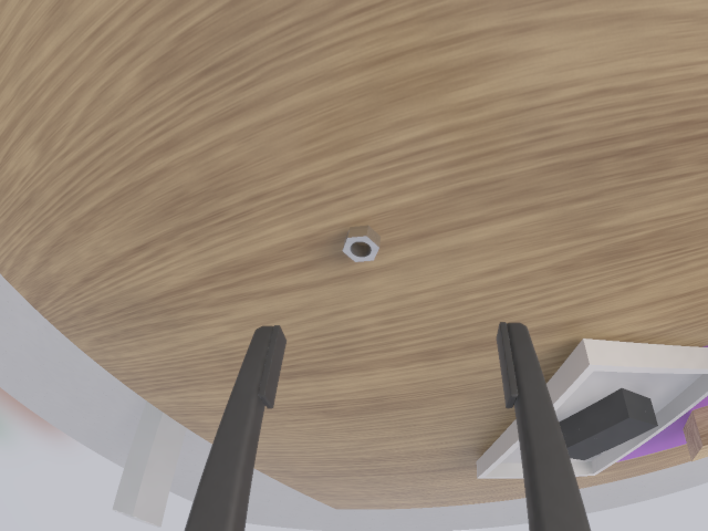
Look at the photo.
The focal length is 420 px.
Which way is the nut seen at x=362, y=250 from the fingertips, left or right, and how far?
1.3 cm left

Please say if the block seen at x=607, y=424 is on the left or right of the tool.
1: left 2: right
2

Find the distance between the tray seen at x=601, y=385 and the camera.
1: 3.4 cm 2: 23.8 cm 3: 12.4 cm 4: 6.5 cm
2

